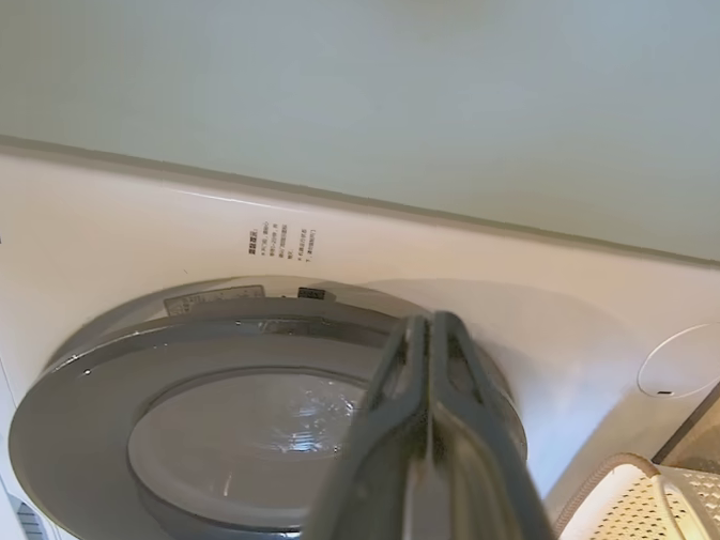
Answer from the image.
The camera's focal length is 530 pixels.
1. From where this photo was taken, how far away is pixel (668,137)? A rough figure will do.
0.34 metres.
2. camera to pixel (159,232) distance pls
A rough figure will do.
0.37 metres.
3. Compute the depth of pixel (213,178) in camera coordinates. A rough figure will do.
0.35 metres.
4. Work out how far pixel (258,113) is from the camera's viewpoint. A rough figure will do.
0.32 metres.
5. How far does pixel (622,180) lie from the point of view of this shot? A rough figure will do.
0.36 metres.
6. how far away is pixel (639,160) from the camera in this shot
A rough figure will do.
0.35 metres.
